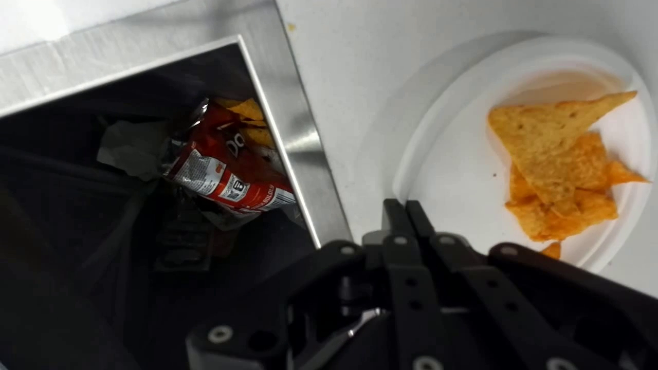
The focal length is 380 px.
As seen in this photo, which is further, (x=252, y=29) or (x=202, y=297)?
(x=202, y=297)

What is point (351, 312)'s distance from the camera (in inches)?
4.85

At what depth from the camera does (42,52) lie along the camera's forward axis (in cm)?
13.3

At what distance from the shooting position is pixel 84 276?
38.9 centimetres

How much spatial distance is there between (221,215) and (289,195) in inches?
5.94

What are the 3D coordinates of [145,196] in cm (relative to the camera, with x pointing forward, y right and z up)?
(51.4, -25.3, -1.3)

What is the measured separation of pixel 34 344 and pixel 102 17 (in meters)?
0.166

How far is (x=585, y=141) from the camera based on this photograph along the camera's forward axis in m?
0.185

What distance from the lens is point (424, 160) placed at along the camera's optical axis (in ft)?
0.585

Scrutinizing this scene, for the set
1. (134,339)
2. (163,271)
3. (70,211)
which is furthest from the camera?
(163,271)

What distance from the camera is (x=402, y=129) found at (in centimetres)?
17.1

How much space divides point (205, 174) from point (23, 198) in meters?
0.173

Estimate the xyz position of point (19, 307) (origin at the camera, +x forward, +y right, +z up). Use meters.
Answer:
(0.186, -0.154, -0.059)

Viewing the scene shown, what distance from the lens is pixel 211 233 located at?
1.805ft

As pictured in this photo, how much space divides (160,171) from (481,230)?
0.304 meters

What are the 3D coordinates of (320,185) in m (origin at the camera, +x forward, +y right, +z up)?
(0.171, -0.005, 0.001)

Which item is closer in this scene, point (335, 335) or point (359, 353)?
point (359, 353)

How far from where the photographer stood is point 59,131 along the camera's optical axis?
40.8 cm

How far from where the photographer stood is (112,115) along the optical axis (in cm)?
44.3

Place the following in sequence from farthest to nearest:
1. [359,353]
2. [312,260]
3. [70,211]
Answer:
[70,211] > [312,260] > [359,353]

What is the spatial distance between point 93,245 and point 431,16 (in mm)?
419

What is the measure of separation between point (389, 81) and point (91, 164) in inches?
16.61

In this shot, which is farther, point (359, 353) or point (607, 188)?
point (607, 188)
